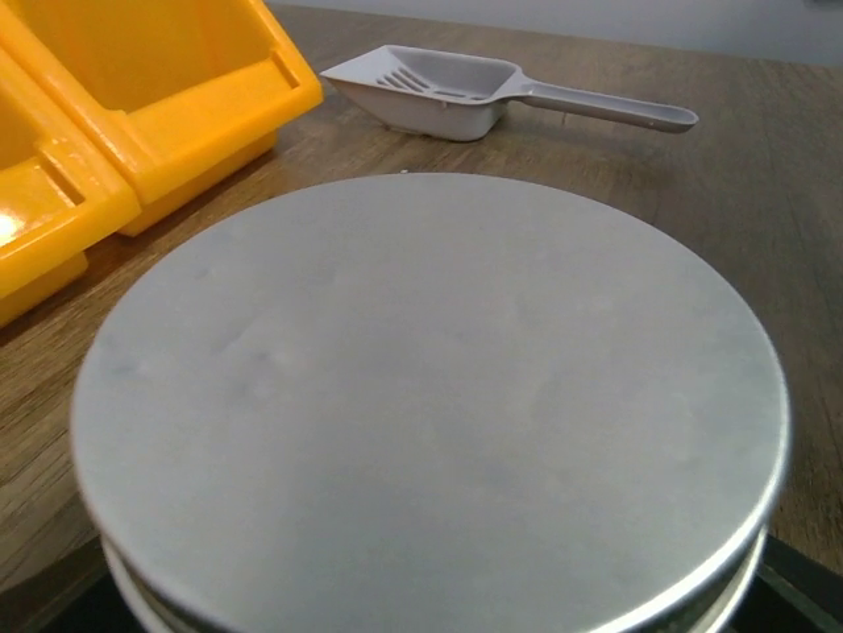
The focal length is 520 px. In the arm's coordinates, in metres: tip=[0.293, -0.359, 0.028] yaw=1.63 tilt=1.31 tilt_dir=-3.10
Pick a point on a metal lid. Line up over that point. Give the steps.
Metal lid: at (426, 402)
Where the gripper would land: (430, 509)
Offset right in the image ≈ -0.003 m
Offset up in the image ≈ -0.014 m (measured in the arm's xy plane; from this camera angle, the point appears above the landing spot)
Image right, in the arm's axes = (cos(yaw), sin(yaw)) = (cos(1.63), sin(1.63)) = (-0.059, 0.998)
Image up, in the arm's axes = (-sin(yaw), cos(yaw)) = (-0.998, -0.059)
Move = offset right * image right + offset up * image up = -0.003 * (-0.059, 0.998) + (-0.014) * (-0.998, -0.059) = (0.014, -0.002) m
New position = tip + move = (0.293, -0.359) + (0.014, -0.002) = (0.307, -0.361) m
Length of the move = sqrt(0.014^2 + (-0.002)^2) = 0.014 m
Lined up to begin with (within 0.02 m)? 0.014 < 0.02, so yes
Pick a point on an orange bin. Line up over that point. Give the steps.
Orange bin: at (141, 78)
Where the gripper would land: (430, 509)
Offset right in the image ≈ -0.146 m
Offset up in the image ≈ 0.231 m
Image right, in the arm's axes = (cos(yaw), sin(yaw)) = (cos(1.63), sin(1.63)) = (-0.059, 0.998)
Image up, in the arm's axes = (-sin(yaw), cos(yaw)) = (-0.998, -0.059)
Move = offset right * image right + offset up * image up = -0.146 * (-0.059, 0.998) + 0.231 * (-0.998, -0.059) = (-0.222, -0.159) m
New position = tip + move = (0.293, -0.359) + (-0.222, -0.159) = (0.071, -0.518) m
Length of the move = sqrt((-0.222)^2 + (-0.159)^2) = 0.273 m
Lined up to begin with (within 0.02 m)? 0.273 >= 0.02, so no
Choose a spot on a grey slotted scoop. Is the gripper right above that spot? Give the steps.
Grey slotted scoop: at (466, 82)
Where the gripper would land: (430, 509)
Offset right in the image ≈ 0.028 m
Offset up in the image ≈ 0.301 m
Image right, in the arm's axes = (cos(yaw), sin(yaw)) = (cos(1.63), sin(1.63)) = (-0.059, 0.998)
Image up, in the arm's axes = (-sin(yaw), cos(yaw)) = (-0.998, -0.059)
Move = offset right * image right + offset up * image up = 0.028 * (-0.059, 0.998) + 0.301 * (-0.998, -0.059) = (-0.302, 0.010) m
New position = tip + move = (0.293, -0.359) + (-0.302, 0.010) = (-0.009, -0.349) m
Length of the move = sqrt((-0.302)^2 + 0.010^2) = 0.302 m
Lined up (within 0.02 m)? 0.302 >= 0.02, so no
